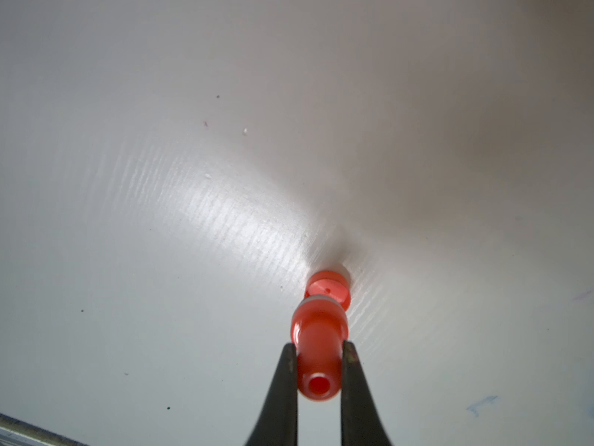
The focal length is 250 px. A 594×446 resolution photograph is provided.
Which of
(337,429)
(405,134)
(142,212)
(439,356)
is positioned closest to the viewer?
(337,429)

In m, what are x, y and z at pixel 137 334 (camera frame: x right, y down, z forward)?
(-0.098, 0.064, 0.164)

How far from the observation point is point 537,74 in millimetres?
96

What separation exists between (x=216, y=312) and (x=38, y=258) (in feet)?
0.316

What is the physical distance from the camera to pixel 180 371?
0.573ft

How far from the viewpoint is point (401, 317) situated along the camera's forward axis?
14.7 cm

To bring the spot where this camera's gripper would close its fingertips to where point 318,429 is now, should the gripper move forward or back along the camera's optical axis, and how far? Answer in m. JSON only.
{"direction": "back", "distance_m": 0.026}

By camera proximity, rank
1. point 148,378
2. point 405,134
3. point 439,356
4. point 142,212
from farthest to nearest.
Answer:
point 148,378 → point 439,356 → point 142,212 → point 405,134

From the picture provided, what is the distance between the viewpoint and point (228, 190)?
4.91 inches

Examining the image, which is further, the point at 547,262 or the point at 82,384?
the point at 82,384

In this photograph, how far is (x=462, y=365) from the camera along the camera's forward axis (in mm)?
158

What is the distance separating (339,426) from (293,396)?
0.046ft

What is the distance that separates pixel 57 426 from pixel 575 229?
36.8 cm

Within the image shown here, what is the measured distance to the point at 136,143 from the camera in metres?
0.120

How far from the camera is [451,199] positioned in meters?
0.118

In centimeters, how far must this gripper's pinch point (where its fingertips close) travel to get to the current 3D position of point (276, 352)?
7.6

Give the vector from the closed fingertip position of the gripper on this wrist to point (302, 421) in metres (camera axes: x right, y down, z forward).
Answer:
(-0.007, -0.002, -0.032)

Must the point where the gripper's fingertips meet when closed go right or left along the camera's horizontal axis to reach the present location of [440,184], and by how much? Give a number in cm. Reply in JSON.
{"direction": "right", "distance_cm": 6.2}

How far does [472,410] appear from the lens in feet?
0.569

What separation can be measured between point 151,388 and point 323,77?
213 millimetres

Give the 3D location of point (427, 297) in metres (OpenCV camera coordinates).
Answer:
(0.077, 0.040, 0.140)

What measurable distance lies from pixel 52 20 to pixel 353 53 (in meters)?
0.118

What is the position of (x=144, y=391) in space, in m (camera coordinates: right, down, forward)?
(-0.105, 0.109, 0.185)

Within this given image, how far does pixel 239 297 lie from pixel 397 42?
0.140 meters

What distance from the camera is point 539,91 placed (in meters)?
0.098

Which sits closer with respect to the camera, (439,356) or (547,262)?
(547,262)

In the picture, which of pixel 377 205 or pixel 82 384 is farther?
pixel 82 384
